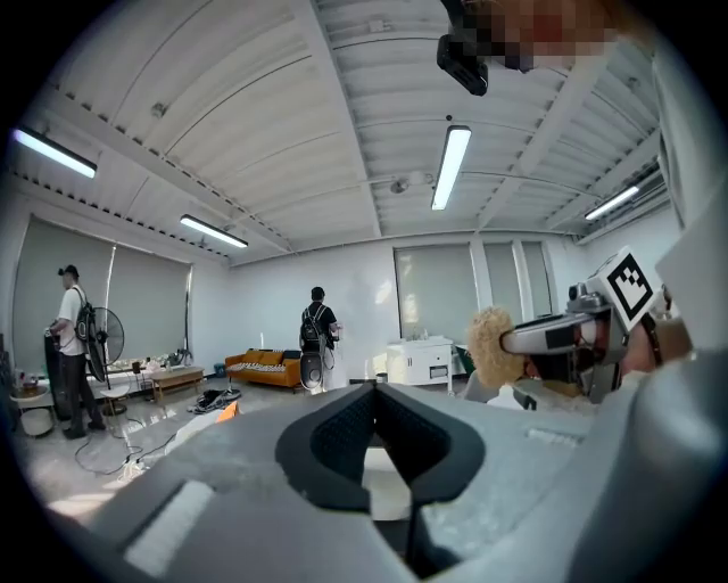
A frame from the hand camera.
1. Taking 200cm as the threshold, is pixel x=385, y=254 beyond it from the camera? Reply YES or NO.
YES
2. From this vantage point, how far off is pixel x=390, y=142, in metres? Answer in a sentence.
The camera is separated from pixel x=390, y=142 by 1.273m.
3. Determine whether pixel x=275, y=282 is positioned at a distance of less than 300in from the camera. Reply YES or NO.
YES
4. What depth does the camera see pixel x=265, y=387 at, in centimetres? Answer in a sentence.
From the viewpoint of this photo, pixel x=265, y=387 is 251.9cm away.
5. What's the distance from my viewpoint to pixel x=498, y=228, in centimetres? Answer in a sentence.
Measured from the camera, pixel x=498, y=228 is 241.5cm away.
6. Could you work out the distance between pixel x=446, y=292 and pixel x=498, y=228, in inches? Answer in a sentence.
Going straight from pixel x=446, y=292 to pixel x=498, y=228 covers 57.8in.
